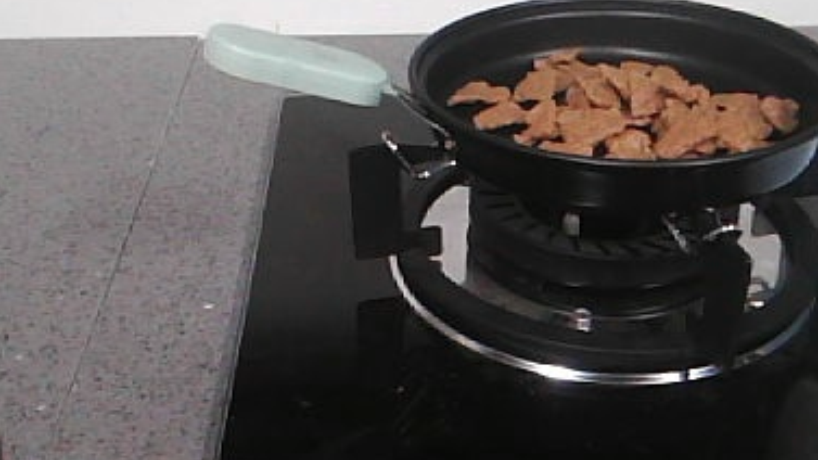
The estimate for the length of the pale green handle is 7cm.
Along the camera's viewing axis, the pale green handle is 36cm out.
